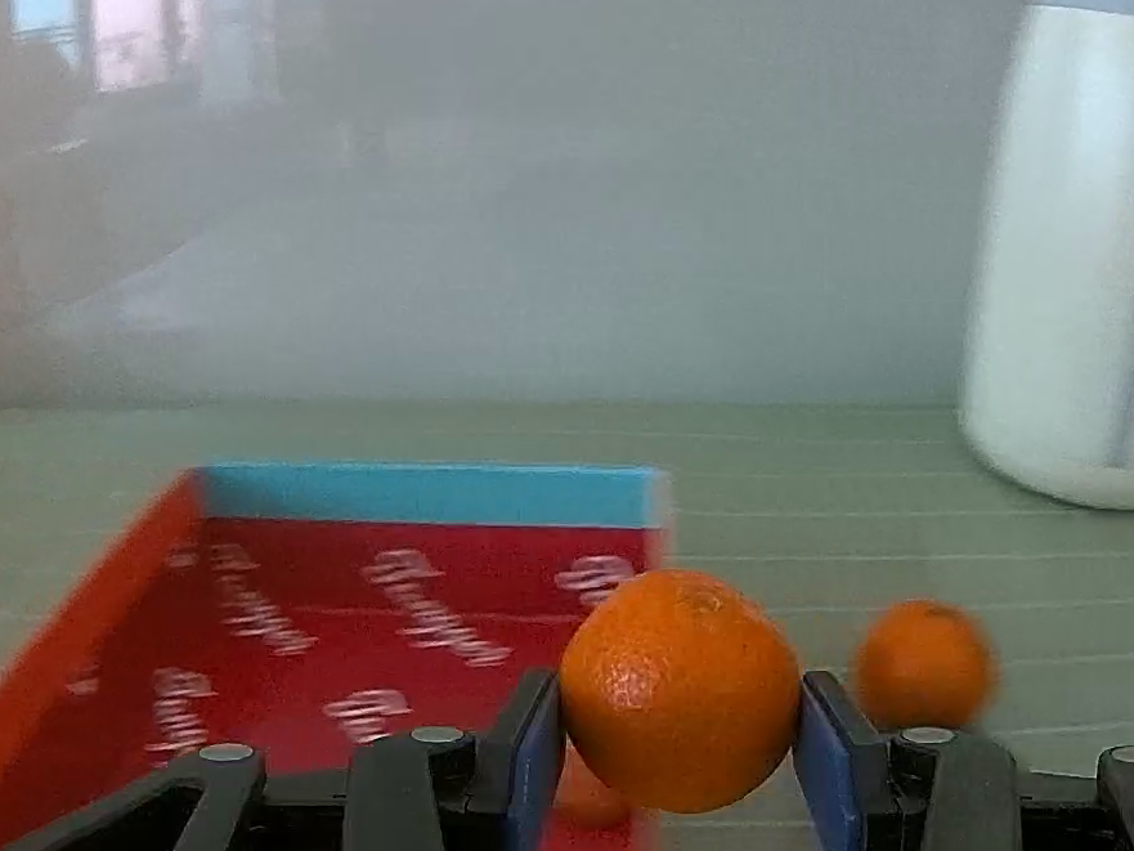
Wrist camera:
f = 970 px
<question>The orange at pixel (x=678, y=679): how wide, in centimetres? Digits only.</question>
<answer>3.4</answer>
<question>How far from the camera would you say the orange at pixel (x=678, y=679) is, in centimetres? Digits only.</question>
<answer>12.7</answer>
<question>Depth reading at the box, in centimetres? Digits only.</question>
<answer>32.2</answer>
